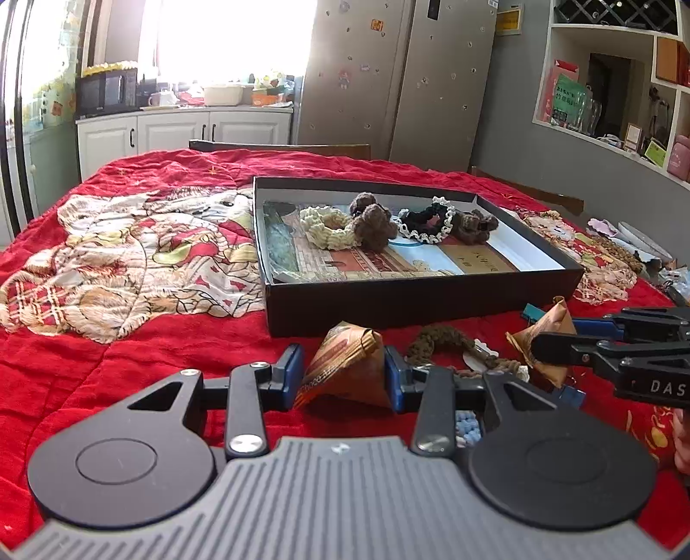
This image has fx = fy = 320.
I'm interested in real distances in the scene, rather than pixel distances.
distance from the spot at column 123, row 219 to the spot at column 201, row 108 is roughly 1.53 m
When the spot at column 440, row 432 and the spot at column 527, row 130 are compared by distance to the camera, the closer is the spot at column 440, row 432.
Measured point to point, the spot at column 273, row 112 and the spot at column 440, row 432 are 1.81 m apart.
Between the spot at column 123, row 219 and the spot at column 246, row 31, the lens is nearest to the spot at column 123, row 219.
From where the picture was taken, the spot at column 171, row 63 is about 1.61 m away.
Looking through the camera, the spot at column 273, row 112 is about 1.57 m away.
